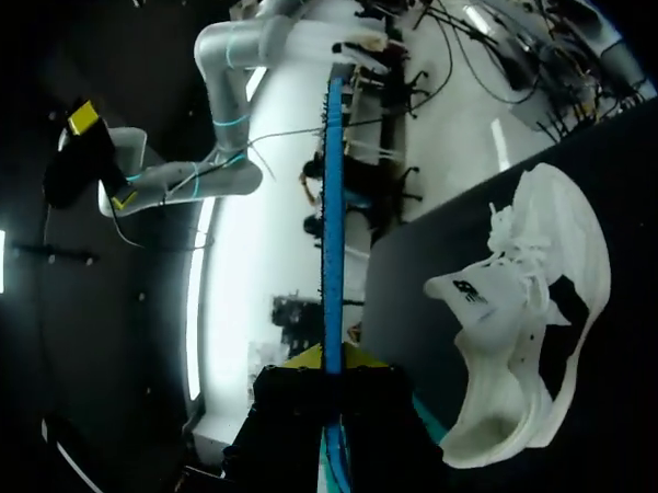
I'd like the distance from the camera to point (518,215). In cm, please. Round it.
16 cm
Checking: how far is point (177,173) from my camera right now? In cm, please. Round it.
42 cm
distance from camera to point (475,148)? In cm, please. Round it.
131 cm
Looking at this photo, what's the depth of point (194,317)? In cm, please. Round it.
263 cm
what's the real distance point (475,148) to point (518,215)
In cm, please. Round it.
160 cm
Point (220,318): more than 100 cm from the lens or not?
yes
